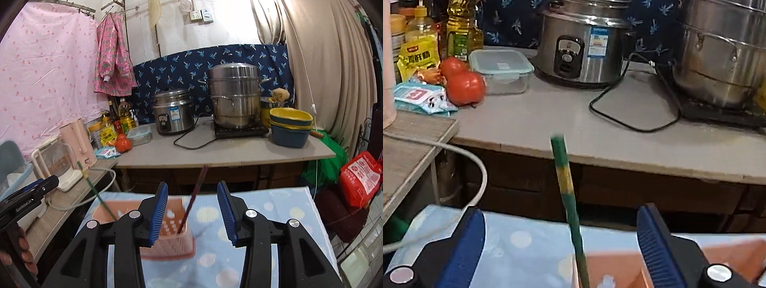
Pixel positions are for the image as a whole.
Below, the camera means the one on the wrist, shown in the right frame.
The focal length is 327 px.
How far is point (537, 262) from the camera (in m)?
0.40
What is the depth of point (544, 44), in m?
0.84
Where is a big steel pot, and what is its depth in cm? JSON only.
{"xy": [731, 40], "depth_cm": 65.4}
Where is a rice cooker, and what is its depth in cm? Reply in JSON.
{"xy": [586, 35], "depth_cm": 78.4}
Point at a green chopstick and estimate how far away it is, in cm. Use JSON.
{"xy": [572, 221], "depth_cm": 21.6}
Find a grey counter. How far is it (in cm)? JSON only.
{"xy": [612, 146], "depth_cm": 61.6}
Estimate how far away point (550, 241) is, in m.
0.43
